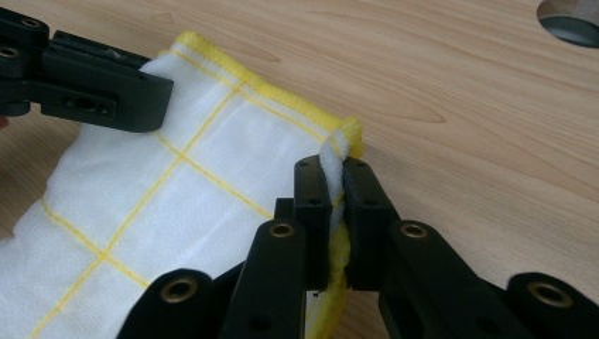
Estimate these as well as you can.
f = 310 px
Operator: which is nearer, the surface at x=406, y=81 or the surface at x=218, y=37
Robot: The surface at x=406, y=81 is closest.
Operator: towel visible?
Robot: Yes.
